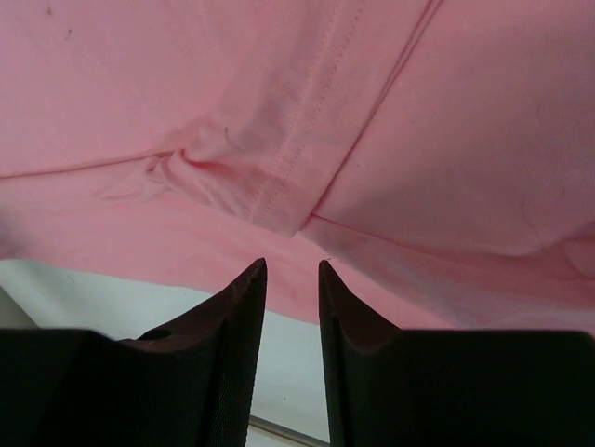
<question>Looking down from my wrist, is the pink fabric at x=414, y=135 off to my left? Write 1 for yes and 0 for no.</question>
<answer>0</answer>
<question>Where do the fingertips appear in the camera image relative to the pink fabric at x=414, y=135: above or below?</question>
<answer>below</answer>
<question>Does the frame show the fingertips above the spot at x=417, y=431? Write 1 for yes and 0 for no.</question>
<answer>1</answer>
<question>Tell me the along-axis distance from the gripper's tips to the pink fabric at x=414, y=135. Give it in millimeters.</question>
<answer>23</answer>
